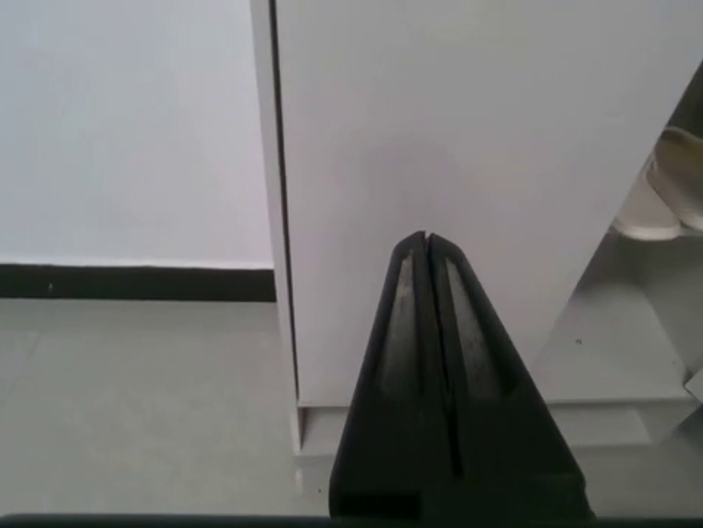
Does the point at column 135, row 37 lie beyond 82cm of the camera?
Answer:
no
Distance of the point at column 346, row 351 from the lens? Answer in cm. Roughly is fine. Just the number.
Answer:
43
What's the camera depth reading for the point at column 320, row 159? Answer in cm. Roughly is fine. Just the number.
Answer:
28
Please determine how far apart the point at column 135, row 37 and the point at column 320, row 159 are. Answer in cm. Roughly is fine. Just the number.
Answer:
35
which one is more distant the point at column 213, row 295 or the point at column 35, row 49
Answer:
point at column 213, row 295
